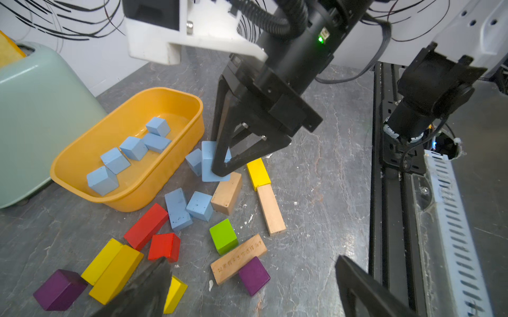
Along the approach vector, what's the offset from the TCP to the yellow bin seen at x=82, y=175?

0.203 metres

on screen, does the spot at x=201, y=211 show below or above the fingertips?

above

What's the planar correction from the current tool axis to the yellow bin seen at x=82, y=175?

left: 0.298 metres, down: 0.075 metres

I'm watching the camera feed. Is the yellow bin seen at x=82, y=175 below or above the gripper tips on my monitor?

above

